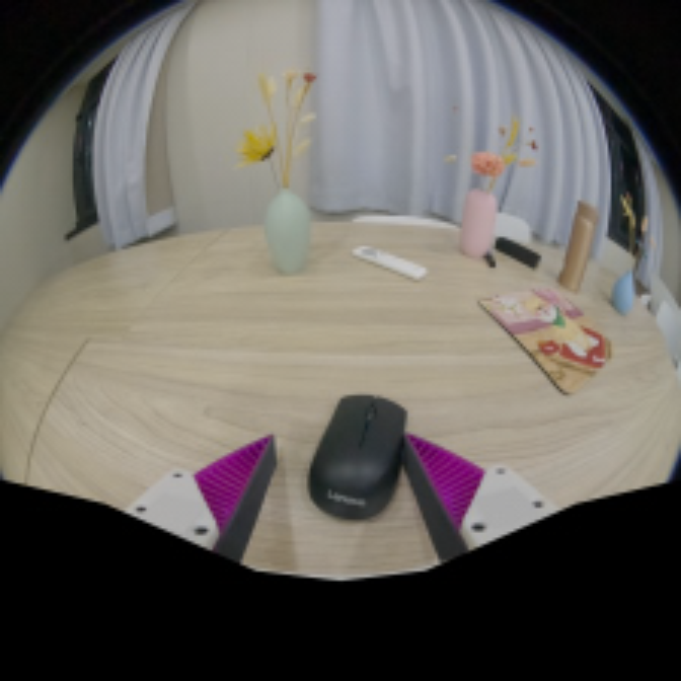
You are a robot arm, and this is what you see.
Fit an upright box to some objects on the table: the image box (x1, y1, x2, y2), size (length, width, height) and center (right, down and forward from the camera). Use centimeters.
- black computer mouse: [307, 395, 407, 520], [9.3, 5.5, 3.8], [1.5, 8.0, 17.2] cm

